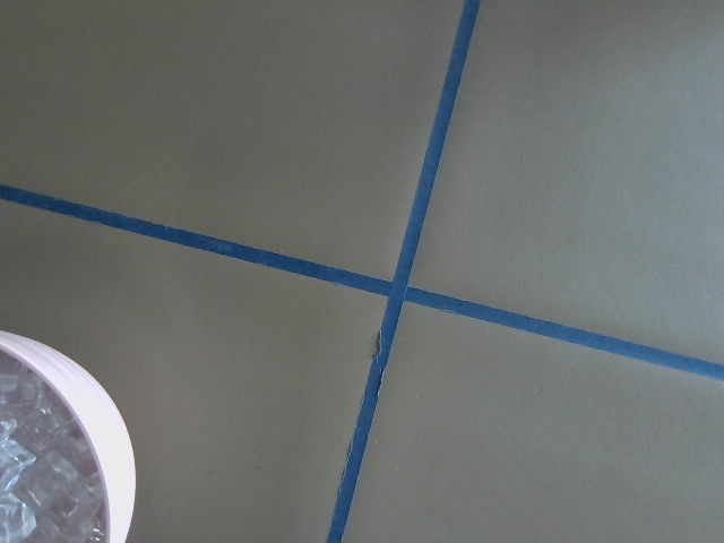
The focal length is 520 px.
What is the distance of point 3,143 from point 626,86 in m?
0.424

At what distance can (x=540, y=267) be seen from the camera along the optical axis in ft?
1.143

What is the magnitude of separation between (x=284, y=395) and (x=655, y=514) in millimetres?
260

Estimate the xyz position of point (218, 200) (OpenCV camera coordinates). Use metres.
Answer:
(-0.098, -0.047, 0.355)

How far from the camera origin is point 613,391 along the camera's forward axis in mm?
347

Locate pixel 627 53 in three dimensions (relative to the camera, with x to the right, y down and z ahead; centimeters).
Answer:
(17.5, -14.3, 34.6)

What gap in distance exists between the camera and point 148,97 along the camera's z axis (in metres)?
0.356

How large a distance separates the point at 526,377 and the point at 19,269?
35.3cm

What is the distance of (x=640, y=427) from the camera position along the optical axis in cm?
34.7

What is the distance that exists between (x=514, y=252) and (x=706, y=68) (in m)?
0.176

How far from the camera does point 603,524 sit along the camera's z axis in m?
0.348

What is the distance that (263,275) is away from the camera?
354 millimetres

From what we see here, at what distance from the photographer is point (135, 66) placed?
0.356 metres

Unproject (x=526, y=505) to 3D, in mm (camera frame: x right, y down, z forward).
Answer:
(109, 157, 349)

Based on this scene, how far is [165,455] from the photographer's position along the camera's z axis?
0.356 m

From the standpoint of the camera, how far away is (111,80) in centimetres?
35.7

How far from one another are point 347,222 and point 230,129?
0.334 ft

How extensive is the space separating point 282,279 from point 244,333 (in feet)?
0.145
